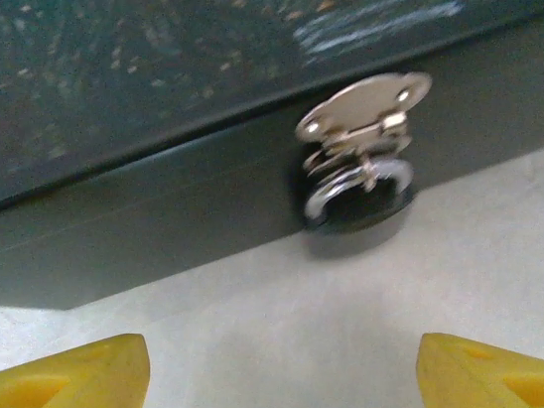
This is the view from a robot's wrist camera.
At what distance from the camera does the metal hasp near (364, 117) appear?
About 6.8cm.

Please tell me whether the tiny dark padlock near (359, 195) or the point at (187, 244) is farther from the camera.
Looks like the point at (187, 244).

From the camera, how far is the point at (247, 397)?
That's 12.6cm.

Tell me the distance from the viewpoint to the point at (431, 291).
That's 12.6cm.

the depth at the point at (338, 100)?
Around 6.2cm.

